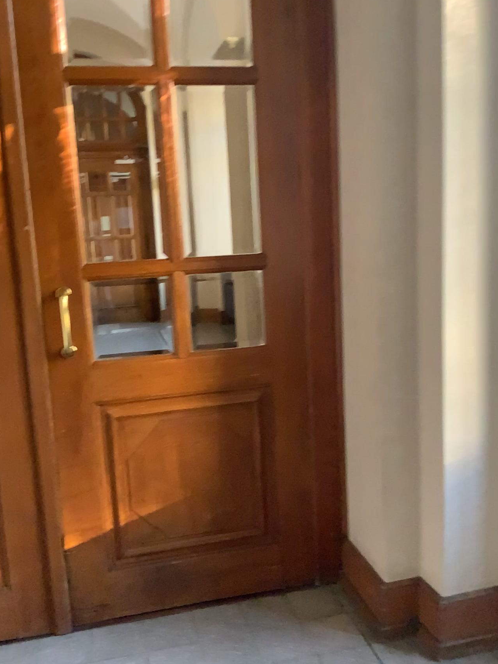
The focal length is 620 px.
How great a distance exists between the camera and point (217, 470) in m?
2.57

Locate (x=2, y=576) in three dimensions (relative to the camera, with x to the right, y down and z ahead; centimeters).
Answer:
(-94, 94, 241)

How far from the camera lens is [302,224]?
245cm

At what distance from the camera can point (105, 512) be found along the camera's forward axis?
249cm

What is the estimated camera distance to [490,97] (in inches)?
78.9

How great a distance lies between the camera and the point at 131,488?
2500 millimetres

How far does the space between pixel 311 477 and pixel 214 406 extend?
529 millimetres

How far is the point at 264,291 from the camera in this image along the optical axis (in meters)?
2.48

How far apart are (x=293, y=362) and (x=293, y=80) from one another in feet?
3.62

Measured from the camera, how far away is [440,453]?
218cm

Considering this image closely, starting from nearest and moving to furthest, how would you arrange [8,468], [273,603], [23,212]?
[23,212] → [8,468] → [273,603]

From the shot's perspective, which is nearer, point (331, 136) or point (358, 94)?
point (358, 94)

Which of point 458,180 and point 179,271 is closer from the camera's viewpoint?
point 458,180

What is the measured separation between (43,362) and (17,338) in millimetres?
128

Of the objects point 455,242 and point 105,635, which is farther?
point 105,635

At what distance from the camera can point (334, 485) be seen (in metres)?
2.68

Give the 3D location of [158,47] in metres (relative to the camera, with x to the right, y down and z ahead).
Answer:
(-0.33, -1.03, 2.22)

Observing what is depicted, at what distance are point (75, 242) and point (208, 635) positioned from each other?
1573mm

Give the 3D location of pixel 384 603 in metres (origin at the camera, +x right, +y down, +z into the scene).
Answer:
(0.52, 1.03, 2.42)

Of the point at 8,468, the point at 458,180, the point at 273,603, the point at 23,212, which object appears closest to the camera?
the point at 458,180

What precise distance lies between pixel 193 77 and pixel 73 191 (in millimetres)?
614

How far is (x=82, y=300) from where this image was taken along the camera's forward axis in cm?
233

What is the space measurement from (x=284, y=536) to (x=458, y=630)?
0.75m
